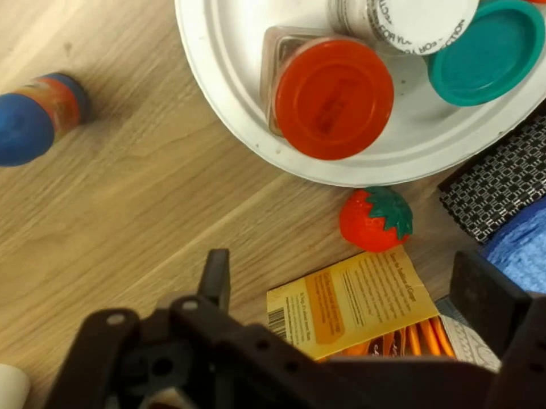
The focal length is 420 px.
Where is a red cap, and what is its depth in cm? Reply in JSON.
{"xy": [333, 103], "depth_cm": 15.0}
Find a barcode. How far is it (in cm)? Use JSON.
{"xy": [280, 321], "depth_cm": 29.7}
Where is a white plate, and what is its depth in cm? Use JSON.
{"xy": [437, 132], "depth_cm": 25.9}
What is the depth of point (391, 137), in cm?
26.5
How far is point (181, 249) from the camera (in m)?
0.313
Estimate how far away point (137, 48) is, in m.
0.244
